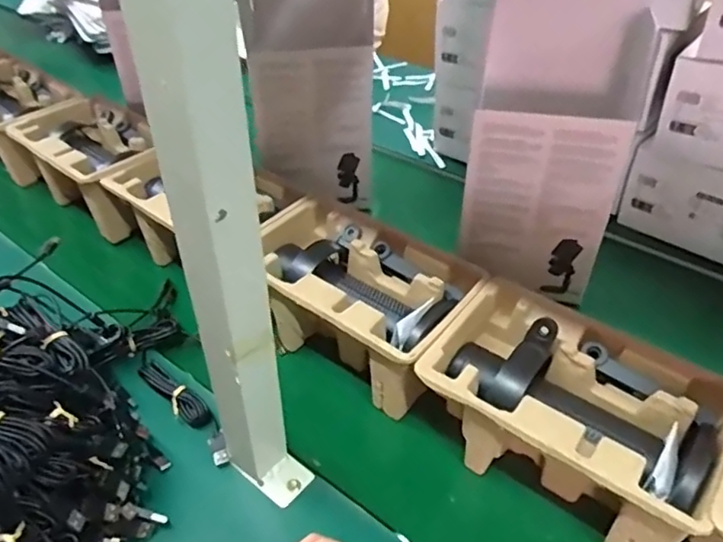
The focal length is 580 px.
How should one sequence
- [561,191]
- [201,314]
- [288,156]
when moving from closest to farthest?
[201,314], [561,191], [288,156]

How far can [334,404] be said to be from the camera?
0.602 metres

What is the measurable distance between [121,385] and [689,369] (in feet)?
1.667

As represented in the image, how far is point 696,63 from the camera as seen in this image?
0.630 m

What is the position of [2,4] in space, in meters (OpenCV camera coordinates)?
(-1.059, -0.785, 1.695)

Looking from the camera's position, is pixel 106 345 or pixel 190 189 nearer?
pixel 190 189

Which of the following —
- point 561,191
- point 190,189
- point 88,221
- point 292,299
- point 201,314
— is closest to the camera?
point 190,189

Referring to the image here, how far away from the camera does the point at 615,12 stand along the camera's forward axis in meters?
0.589

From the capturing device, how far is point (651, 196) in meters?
0.739

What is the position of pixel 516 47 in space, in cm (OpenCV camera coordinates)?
(16.0, -23.1, 60.5)

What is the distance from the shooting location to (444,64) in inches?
32.82

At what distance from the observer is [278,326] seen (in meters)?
0.595

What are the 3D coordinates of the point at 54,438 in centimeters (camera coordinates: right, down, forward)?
(-21.7, 11.8, 40.6)

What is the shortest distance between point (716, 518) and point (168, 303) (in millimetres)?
566

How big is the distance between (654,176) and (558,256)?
195mm

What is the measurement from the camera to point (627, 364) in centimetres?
50.7

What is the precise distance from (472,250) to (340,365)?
199mm

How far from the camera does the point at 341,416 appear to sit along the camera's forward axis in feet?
1.949

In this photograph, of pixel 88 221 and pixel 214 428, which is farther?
pixel 88 221

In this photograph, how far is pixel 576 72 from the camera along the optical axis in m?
0.625

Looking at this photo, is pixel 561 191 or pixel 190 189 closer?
pixel 190 189

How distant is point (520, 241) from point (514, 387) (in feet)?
0.700

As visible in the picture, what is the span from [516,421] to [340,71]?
45.7cm
